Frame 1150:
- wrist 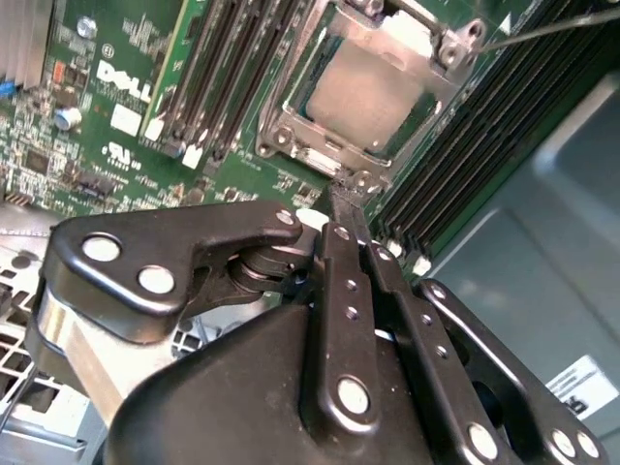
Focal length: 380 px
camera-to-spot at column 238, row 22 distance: 0.16 meters
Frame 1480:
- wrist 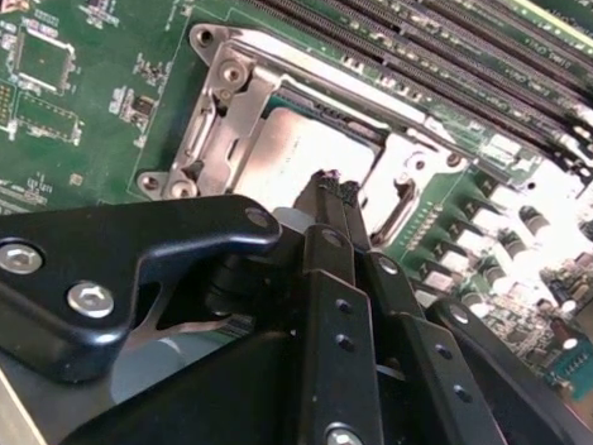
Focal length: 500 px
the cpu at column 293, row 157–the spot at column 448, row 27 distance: 0.06 meters
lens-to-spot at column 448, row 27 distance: 0.15 meters
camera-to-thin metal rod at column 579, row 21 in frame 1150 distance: 0.12 meters
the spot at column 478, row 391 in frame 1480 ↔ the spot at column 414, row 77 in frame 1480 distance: 0.11 meters
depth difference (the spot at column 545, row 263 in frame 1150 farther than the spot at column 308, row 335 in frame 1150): 0.08 meters
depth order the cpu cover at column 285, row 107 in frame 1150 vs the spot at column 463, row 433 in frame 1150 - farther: The cpu cover at column 285, row 107 in frame 1150
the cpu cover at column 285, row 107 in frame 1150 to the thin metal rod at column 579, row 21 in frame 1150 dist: 0.11 meters
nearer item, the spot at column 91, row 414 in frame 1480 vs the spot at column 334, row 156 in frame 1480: The spot at column 91, row 414 in frame 1480
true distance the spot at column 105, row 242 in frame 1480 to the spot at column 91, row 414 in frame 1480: 0.03 meters
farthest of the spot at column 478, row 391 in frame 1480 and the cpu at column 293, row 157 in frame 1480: The cpu at column 293, row 157 in frame 1480
